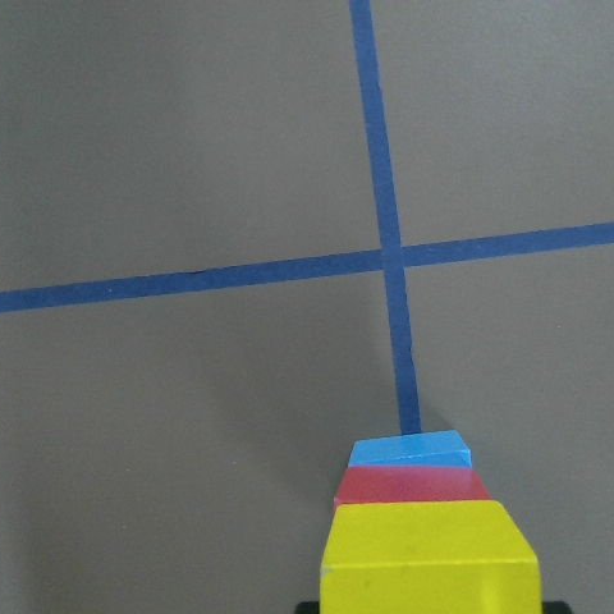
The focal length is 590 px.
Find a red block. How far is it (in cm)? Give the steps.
Location: (366, 482)
Edges: (339, 487), (478, 479)
Size in the image = √((478 - 339)² + (487 - 479)²) = 139 px
True size ≈ 5.0 cm
Depth = focal length × true size / size in the image = 590 × 5.0 / 139 = 21.2 cm
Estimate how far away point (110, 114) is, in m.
0.29
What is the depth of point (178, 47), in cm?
28.8
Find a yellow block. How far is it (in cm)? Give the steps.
Location: (445, 557)
Edges: (324, 557), (535, 557)
Size in the image = 535 - 324 = 211 px
True size ≈ 5.0 cm
Depth = focal length × true size / size in the image = 590 × 5.0 / 211 = 14.0 cm
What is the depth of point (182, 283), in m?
0.28
